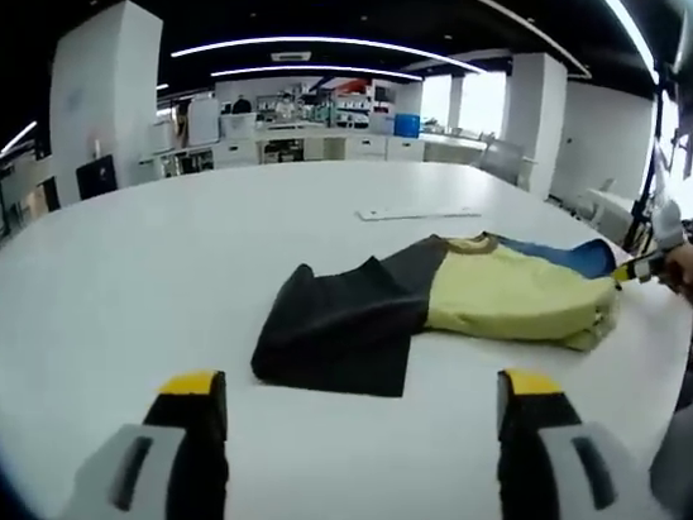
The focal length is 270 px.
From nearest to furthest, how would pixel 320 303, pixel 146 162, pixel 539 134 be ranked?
pixel 320 303, pixel 146 162, pixel 539 134

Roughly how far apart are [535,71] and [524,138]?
1.212m

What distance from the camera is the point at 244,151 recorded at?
205.9cm

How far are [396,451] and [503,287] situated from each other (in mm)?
260

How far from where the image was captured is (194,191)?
2.268 feet

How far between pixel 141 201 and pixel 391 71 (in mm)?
6627

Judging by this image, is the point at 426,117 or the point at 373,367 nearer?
the point at 373,367

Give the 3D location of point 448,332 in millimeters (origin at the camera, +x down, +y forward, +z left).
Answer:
(75, 257, -106)

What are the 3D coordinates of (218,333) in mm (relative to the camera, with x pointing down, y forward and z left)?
(75, 246, 134)

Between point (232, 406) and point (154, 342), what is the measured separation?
127mm

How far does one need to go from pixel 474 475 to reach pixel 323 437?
11.6cm

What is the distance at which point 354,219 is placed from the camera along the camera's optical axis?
501mm

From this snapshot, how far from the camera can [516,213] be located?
1.927 ft

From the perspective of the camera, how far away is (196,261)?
364mm

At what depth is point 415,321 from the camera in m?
0.253

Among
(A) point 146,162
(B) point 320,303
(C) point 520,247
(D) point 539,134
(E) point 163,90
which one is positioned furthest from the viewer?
(E) point 163,90

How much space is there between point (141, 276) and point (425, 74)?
7.269 m

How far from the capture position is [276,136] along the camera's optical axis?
86.91 inches

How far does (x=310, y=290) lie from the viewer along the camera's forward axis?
27.8cm

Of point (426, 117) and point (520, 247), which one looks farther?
point (426, 117)

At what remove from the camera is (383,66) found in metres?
5.294

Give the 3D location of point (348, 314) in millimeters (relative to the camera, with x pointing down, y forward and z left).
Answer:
(53, 257, -2)

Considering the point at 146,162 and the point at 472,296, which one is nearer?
the point at 472,296
